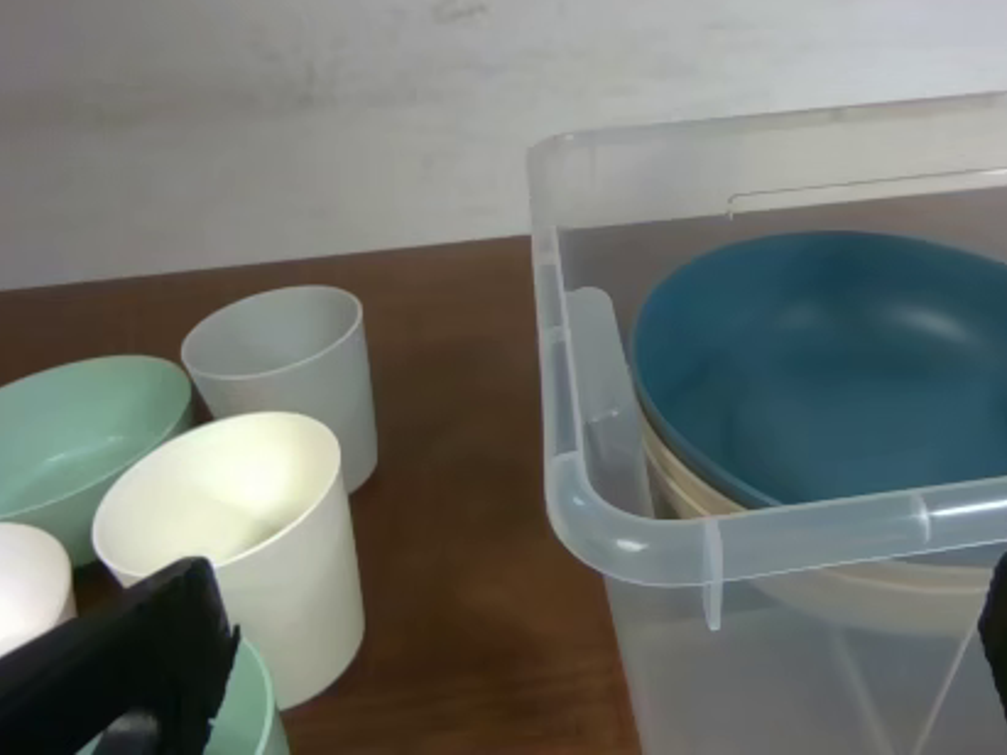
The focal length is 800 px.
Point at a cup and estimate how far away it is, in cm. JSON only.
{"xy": [265, 327], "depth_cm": 37.1}
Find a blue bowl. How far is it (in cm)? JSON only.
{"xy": [866, 364], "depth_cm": 37.4}
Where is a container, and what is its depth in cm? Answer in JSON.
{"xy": [875, 167], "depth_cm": 39.9}
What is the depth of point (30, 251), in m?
0.588
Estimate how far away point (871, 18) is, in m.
0.569
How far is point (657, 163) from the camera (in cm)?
37.9
